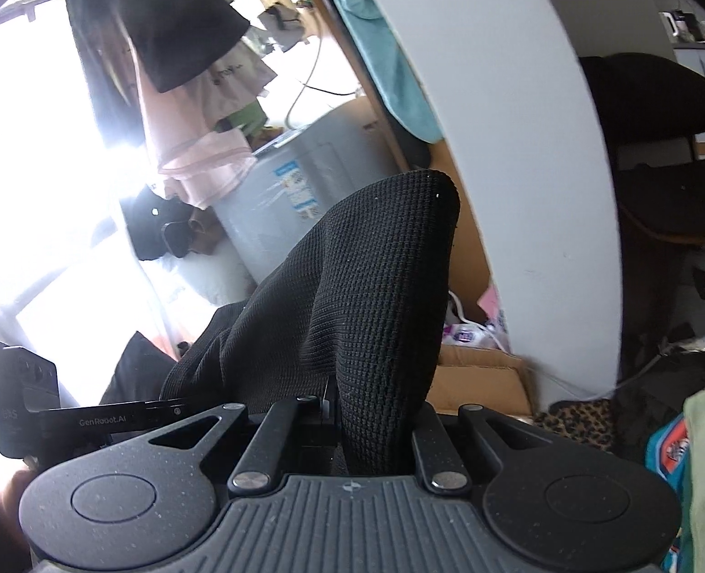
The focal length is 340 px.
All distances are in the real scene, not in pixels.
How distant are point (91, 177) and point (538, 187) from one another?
4.118 ft

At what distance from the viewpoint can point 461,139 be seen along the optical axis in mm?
446

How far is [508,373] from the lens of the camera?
60.5cm

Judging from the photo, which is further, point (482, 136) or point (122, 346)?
point (122, 346)

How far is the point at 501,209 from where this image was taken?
18.85 inches

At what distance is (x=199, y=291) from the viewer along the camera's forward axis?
106.4 centimetres

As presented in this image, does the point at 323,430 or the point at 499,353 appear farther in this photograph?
the point at 499,353

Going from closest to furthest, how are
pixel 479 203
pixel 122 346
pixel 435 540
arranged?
1. pixel 435 540
2. pixel 479 203
3. pixel 122 346

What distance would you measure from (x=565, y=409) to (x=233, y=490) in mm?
728

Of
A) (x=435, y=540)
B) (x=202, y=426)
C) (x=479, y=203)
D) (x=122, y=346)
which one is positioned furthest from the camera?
(x=122, y=346)

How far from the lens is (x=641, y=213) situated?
1.624 feet

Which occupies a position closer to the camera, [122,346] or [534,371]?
[534,371]

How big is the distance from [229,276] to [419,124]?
0.713 metres

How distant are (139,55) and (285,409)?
2.635 ft

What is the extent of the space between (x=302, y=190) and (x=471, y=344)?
515mm

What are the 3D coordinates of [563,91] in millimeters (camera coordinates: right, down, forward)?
(275, -262, 329)

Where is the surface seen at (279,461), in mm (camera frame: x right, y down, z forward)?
(-15, 35, 62)

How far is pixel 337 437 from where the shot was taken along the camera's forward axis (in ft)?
0.290

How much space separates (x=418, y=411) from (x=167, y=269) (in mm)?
1210

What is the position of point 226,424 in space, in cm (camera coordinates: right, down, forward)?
(-3.1, 3.3, 7.4)

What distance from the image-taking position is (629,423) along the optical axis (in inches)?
17.26

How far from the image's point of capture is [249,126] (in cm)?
74.4

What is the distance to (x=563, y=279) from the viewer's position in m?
0.488
